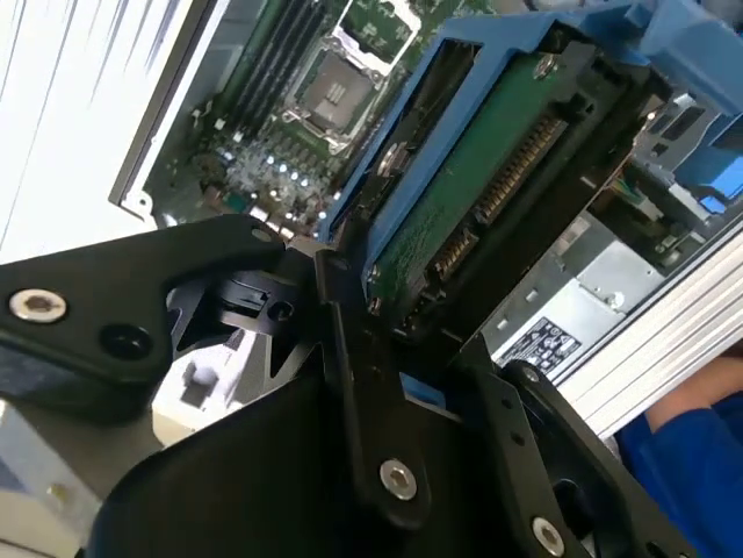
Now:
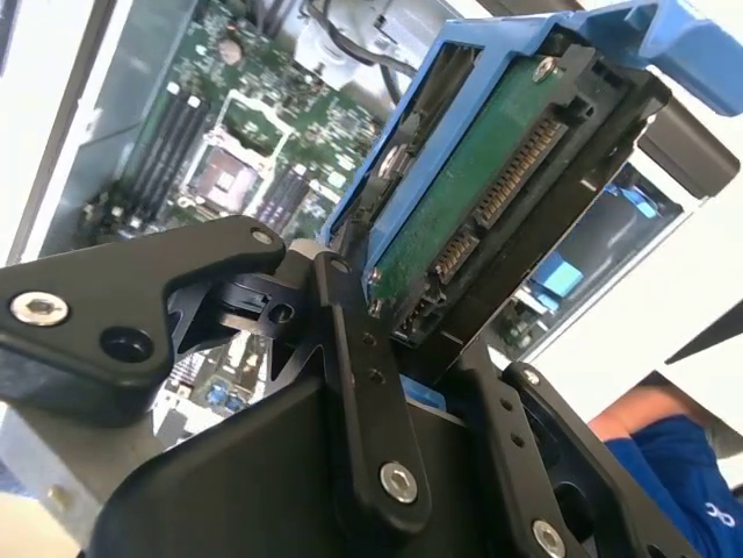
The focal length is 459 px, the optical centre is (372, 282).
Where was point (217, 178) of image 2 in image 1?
[327, 89]
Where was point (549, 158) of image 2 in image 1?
moved
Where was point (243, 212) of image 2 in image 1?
[351, 129]
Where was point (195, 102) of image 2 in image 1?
[314, 2]
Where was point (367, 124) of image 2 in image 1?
hidden
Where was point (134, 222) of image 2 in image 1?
[236, 136]
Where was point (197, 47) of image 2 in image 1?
out of view
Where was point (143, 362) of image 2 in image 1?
on the gripper
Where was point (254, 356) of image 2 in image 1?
hidden
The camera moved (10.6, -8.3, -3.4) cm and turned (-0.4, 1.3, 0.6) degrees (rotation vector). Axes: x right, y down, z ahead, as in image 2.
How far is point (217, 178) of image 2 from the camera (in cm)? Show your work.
In image 1: (327, 89)
Lens distortion: small
Corrected for the turn = (327, 89) rotated by (0.4, -1.3, -0.6) degrees = (314, 85)
Shift in x = 314 - 217 = 97 px
Pixels from centre = 314 - 372 = -58 px
Depth = (focal length × move right - pixels from centre × move ahead) / shift = (459 × 10.6 - (-58) × (-3.4)) / 97 = (4865.4 - 197.2) / 97 = 4668.2 / 97 = 48.1 cm
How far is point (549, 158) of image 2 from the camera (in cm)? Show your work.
In image 1: it moved, so can't triangulate
Depth by eye ≈ 8.9 cm
